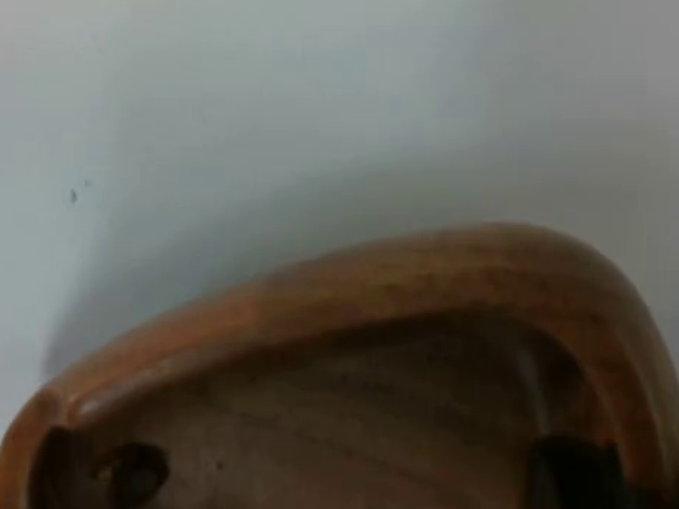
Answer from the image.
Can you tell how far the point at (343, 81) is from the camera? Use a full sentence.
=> The point at (343, 81) sits 14.5 centimeters from the camera.
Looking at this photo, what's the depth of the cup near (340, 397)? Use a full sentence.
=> In this image, the depth of the cup near (340, 397) is roughly 13.4 centimeters.
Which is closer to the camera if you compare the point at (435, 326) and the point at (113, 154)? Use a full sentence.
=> Between the point at (435, 326) and the point at (113, 154), the one more in the foreground is the point at (435, 326).
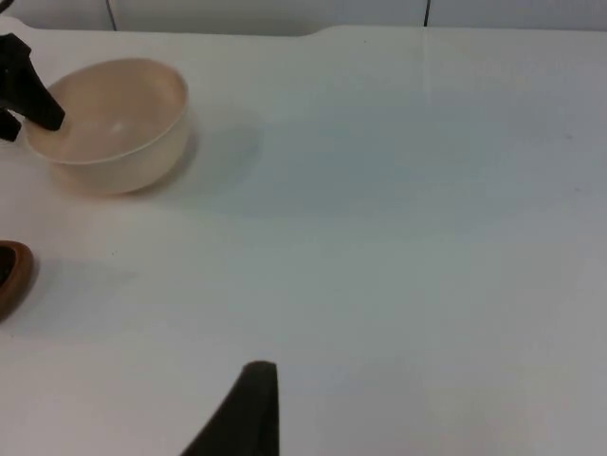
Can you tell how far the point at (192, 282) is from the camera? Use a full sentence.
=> The point at (192, 282) sits 47.5 centimeters from the camera.
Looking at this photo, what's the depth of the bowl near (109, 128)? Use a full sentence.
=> In this image, the depth of the bowl near (109, 128) is roughly 58.6 centimeters.
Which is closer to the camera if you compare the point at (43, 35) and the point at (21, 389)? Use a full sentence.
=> Between the point at (43, 35) and the point at (21, 389), the one more in the foreground is the point at (21, 389).
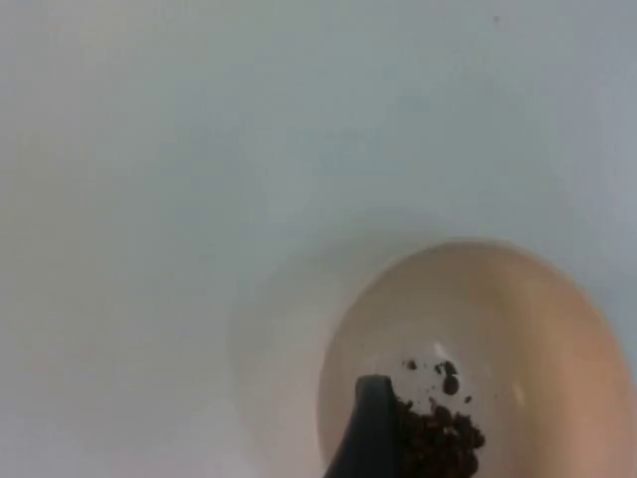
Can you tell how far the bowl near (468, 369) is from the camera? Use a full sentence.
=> The bowl near (468, 369) sits 32.1 centimeters from the camera.
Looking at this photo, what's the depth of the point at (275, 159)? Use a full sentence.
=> In this image, the depth of the point at (275, 159) is roughly 32.1 centimeters.
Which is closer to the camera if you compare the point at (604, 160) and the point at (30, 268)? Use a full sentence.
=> Between the point at (604, 160) and the point at (30, 268), the one more in the foreground is the point at (30, 268).
